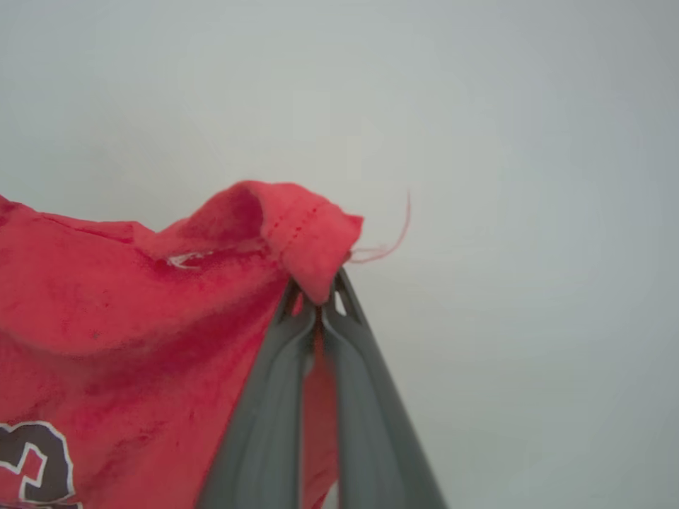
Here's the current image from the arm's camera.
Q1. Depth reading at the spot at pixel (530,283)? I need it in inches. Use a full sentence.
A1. The z-distance from the camera to the spot at pixel (530,283) is 15 inches.

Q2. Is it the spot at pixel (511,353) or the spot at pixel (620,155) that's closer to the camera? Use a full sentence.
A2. Looking at the spot at pixel (511,353) and the spot at pixel (620,155), what sits nearer the lens is the spot at pixel (620,155).

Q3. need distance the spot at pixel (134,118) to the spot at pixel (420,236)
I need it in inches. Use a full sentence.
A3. The 3D distance between the spot at pixel (134,118) and the spot at pixel (420,236) comes to 14 inches.

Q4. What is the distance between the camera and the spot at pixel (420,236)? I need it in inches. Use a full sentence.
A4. The spot at pixel (420,236) has a depth from the camera of 15 inches.

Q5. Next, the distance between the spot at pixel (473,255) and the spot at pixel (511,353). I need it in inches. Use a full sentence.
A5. The actual distance between the spot at pixel (473,255) and the spot at pixel (511,353) is close to 5 inches.

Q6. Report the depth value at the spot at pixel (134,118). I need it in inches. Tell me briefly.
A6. The depth of the spot at pixel (134,118) is 16 inches.

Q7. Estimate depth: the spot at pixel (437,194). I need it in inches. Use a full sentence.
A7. Judging by eye, the spot at pixel (437,194) is 15 inches from the camera.

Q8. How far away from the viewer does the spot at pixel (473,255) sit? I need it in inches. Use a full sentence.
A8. The z-distance from the camera to the spot at pixel (473,255) is 15 inches.

